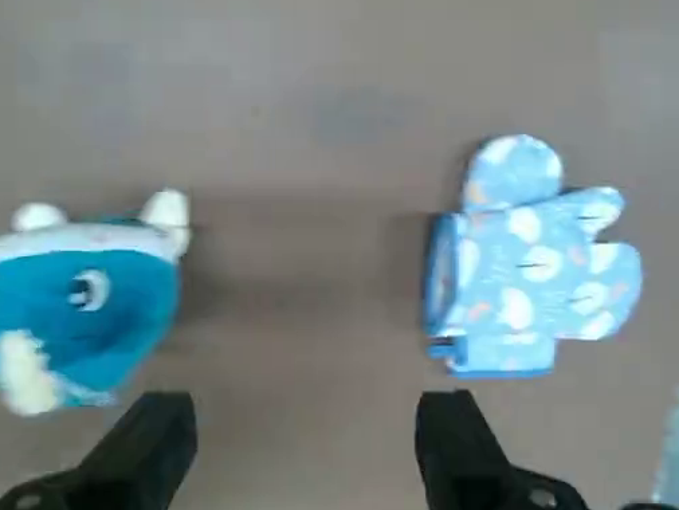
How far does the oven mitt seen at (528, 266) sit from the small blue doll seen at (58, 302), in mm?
It's about 419 millimetres.
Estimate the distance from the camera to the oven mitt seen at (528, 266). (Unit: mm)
524 millimetres or so.
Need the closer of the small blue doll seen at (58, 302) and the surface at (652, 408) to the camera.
It looks like the small blue doll seen at (58, 302) is nearer.
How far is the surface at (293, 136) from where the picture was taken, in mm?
The camera is 475 millimetres from the surface at (293, 136).
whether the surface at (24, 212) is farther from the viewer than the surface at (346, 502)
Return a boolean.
false
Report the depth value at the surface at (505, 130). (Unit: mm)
523 millimetres or so.
